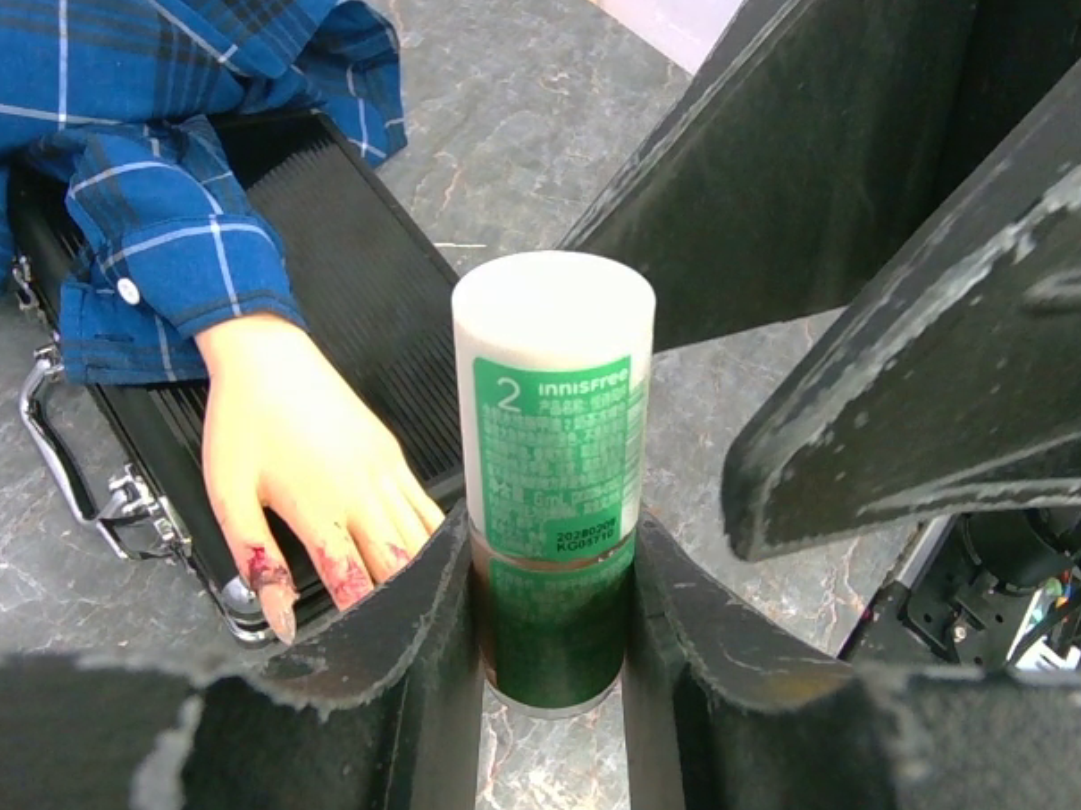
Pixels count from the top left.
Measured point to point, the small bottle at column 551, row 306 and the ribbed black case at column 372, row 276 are 39 centimetres apart.
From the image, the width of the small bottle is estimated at 2 centimetres.
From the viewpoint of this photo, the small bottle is 8 centimetres away.
